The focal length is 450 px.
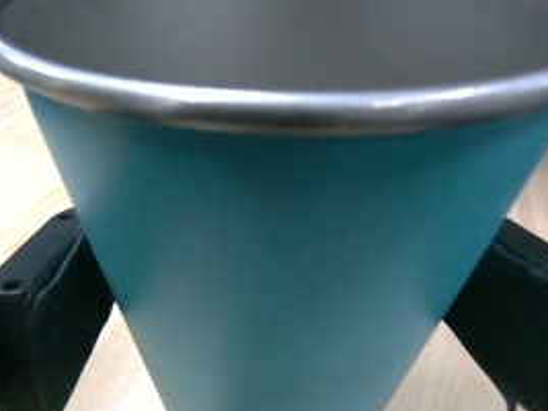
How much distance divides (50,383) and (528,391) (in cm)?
7.9

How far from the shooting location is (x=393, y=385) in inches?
3.22

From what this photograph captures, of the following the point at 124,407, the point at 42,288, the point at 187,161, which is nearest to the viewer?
the point at 187,161

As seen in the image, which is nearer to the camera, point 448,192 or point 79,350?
point 448,192

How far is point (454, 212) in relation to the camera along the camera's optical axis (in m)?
0.049

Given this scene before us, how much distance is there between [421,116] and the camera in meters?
0.038

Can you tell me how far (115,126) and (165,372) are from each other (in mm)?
52

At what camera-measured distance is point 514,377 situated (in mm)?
80

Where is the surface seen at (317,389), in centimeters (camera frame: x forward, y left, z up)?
(6.9, -0.6, -2.8)

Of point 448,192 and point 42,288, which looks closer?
point 448,192

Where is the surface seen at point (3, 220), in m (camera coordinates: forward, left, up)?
(0.213, 0.137, -0.008)

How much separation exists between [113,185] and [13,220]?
0.202 m

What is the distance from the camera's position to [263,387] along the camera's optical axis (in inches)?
2.66

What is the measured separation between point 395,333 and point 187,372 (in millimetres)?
33

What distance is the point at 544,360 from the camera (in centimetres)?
7.4

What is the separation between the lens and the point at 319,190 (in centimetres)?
4.3

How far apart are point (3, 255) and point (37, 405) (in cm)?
15.4

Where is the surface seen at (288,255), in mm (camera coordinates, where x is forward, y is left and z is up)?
(49, -1, -5)

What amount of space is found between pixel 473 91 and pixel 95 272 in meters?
0.072

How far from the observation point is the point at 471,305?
0.289 feet

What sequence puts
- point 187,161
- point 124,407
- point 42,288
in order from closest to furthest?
point 187,161 < point 42,288 < point 124,407

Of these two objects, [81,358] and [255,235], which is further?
[81,358]

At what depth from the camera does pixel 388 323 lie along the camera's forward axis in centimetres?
6.2
